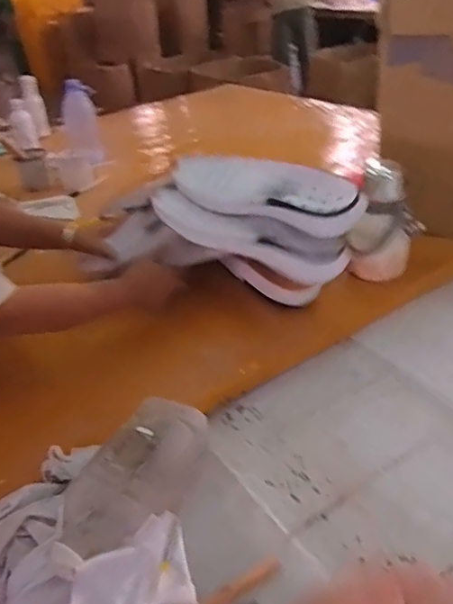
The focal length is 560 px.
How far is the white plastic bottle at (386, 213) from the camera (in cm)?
90.2
